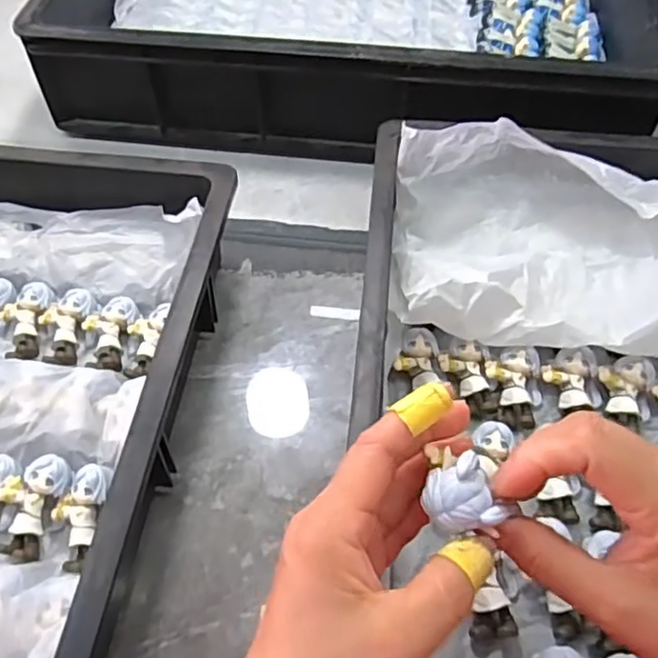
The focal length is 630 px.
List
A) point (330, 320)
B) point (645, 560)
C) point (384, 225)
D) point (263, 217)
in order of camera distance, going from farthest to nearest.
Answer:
point (263, 217) → point (330, 320) → point (384, 225) → point (645, 560)

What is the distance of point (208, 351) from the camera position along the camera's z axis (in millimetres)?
487

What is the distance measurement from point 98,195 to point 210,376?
0.172 metres

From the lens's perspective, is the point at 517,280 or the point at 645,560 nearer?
the point at 645,560

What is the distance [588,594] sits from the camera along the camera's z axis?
0.823 ft

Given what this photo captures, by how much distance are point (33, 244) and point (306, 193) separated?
0.244 m

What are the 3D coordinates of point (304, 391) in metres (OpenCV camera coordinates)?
(-0.019, 0.046, 0.476)

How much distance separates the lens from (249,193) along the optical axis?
1.925ft

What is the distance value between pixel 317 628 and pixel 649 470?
132 mm

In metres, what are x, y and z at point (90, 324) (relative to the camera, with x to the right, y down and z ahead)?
(-0.176, -0.004, 0.463)

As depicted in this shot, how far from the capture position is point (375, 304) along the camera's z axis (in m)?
0.409

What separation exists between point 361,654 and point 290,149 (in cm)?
48.9

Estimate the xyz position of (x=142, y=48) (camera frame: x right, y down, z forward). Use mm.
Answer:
(-166, -250, 541)

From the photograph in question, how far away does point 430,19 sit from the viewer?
702 mm

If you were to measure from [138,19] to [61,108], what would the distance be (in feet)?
0.546

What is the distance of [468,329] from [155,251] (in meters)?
0.246

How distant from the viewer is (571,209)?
524 millimetres

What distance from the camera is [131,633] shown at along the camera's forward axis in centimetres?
38.2

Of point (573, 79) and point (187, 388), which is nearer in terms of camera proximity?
point (187, 388)

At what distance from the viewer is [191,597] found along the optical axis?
0.391 m

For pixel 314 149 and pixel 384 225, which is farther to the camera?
pixel 314 149

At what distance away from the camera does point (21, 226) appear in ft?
1.680

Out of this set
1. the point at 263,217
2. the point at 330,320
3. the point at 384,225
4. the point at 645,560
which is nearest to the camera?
the point at 645,560
